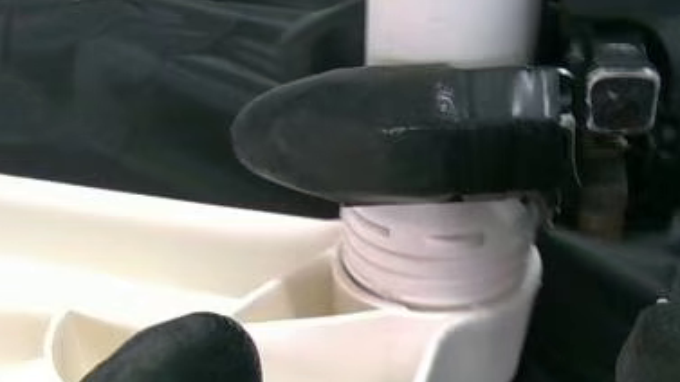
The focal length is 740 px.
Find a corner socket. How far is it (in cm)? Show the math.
Pixel: (441, 258)
Edge pixels: (336, 261), (528, 252)
Apparent size = √((528 − 336)² + (261 − 252)²) = 192 px
Real size ≈ 5.0 cm
Distance = focal length × real size / apparent size = 740 × 5.0 / 192 = 19.3 cm
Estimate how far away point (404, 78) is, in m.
0.135
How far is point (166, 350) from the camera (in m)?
0.084
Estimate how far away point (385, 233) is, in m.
0.177
